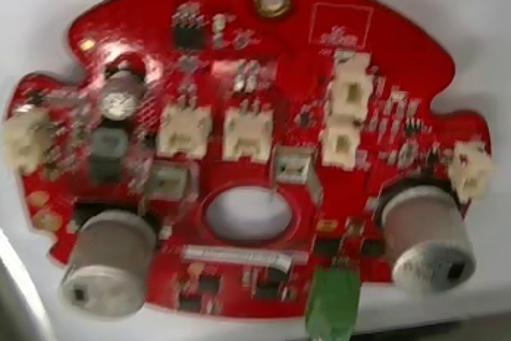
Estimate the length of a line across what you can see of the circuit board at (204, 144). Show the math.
Physical size ≈ 8.5 cm
Edges: (25, 144), (489, 144)
Size in the image = 489 - 25 = 464 px
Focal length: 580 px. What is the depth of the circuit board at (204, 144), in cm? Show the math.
Distance from the camera = focal length × physical size / size in the image = 580 × 8.5 / 464 = 10.6 cm
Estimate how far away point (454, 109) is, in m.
0.12
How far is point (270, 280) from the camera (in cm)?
13.2
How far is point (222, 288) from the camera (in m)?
0.13
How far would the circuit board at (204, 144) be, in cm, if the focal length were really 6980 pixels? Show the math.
Distance from the camera = focal length × physical size / size in the image = 6980 × 8.5 / 464 = 127.9 cm
